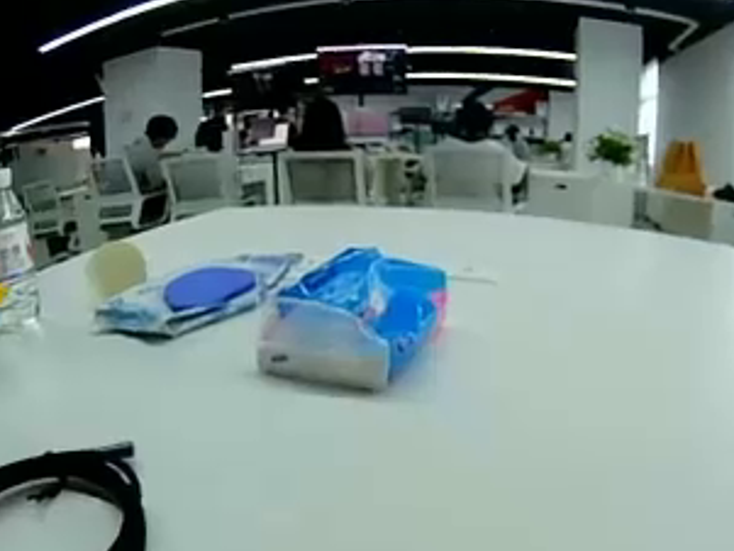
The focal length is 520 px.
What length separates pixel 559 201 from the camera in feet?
10.13

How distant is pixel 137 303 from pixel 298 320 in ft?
0.77

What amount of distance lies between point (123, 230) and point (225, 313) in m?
3.44

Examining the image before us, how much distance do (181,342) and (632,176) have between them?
353.9 centimetres

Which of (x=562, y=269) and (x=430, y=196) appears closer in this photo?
(x=562, y=269)

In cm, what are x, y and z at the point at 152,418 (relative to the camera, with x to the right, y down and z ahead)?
(-13.8, 8.6, 29.9)

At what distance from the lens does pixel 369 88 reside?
5.13 meters

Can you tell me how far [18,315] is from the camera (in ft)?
1.55

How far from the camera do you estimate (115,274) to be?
525mm

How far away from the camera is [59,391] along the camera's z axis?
339 mm

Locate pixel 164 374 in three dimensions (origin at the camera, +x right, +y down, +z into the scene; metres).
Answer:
(-0.154, 0.070, 0.365)

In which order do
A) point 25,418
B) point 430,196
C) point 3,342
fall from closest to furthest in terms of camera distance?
point 25,418
point 3,342
point 430,196

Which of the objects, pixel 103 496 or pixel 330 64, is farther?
pixel 330 64

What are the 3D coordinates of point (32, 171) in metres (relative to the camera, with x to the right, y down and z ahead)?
(-3.850, -1.429, 5.054)

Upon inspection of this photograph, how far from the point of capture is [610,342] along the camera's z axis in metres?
0.41

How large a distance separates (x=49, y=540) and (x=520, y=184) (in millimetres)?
3278

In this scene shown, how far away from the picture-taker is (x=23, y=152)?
5.05 metres

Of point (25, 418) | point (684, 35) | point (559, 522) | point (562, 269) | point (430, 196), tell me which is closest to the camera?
point (559, 522)

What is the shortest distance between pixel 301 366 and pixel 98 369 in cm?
17.9

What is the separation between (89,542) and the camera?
0.607 feet

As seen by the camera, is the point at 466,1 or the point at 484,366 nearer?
the point at 484,366

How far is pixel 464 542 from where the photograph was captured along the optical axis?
191mm

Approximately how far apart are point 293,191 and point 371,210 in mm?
1789
